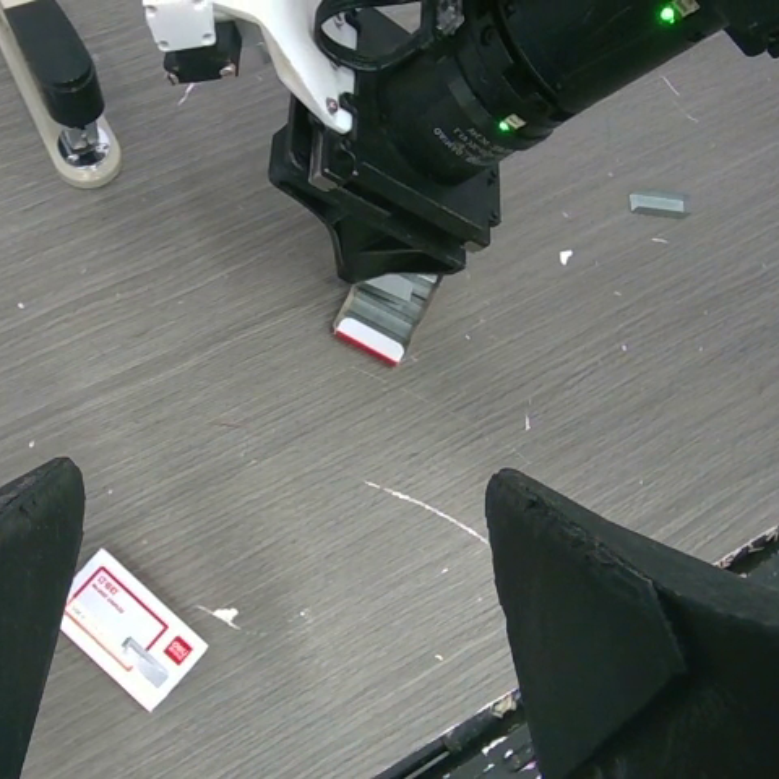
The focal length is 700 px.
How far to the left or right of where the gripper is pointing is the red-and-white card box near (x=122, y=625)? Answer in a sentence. To be in line with the red-and-white card box near (x=122, y=625), the fingertips should slide 7.5 centimetres left.
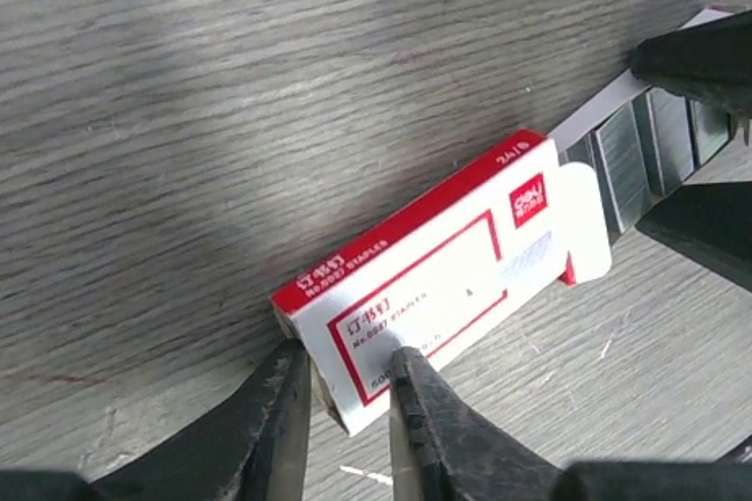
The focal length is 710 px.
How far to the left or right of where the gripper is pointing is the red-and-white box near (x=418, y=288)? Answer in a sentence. To be in line with the red-and-white box near (x=418, y=288), the fingertips should slide 1.6 centimetres right.
